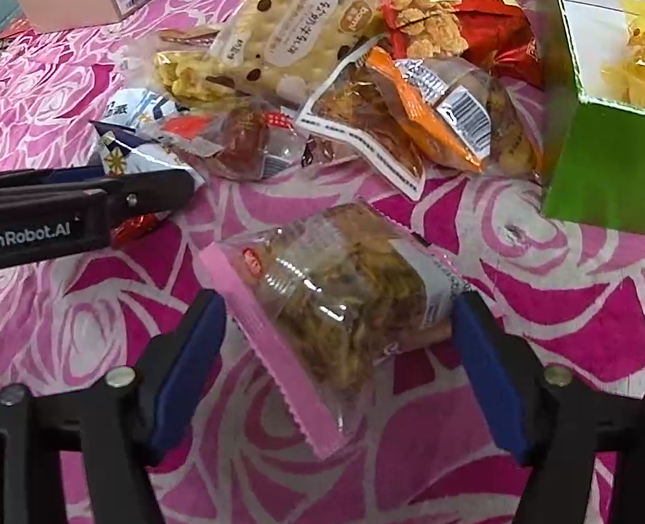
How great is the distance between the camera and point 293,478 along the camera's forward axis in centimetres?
12.2

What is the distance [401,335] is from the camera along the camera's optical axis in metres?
0.116

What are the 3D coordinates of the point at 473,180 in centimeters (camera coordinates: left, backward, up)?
(-6.7, -16.5, 3.4)

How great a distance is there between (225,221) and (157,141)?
2.06 inches

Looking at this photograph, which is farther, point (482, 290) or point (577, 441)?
point (482, 290)

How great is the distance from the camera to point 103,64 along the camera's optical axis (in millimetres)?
308

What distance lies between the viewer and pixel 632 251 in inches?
5.17

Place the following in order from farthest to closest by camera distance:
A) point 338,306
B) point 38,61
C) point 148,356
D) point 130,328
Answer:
point 38,61 > point 130,328 > point 338,306 > point 148,356

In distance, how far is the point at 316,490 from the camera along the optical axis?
0.390ft

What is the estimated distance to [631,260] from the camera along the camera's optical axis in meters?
0.130

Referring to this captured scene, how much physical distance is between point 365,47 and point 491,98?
2.95 inches

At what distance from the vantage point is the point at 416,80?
0.139 meters

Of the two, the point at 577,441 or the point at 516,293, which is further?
the point at 516,293

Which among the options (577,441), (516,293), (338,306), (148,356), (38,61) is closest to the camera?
(577,441)

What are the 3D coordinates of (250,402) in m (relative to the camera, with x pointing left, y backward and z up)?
(0.026, -0.139, -0.052)

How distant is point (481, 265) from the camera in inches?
5.76

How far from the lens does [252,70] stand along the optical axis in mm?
171

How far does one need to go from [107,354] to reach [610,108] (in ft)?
0.704

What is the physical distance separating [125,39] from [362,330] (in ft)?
1.269

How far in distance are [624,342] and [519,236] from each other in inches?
2.47

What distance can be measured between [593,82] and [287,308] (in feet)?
0.689

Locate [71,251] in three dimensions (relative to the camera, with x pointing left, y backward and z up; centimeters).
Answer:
(8.0, -11.0, 0.0)

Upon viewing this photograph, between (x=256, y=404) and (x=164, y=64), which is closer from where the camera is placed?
(x=256, y=404)
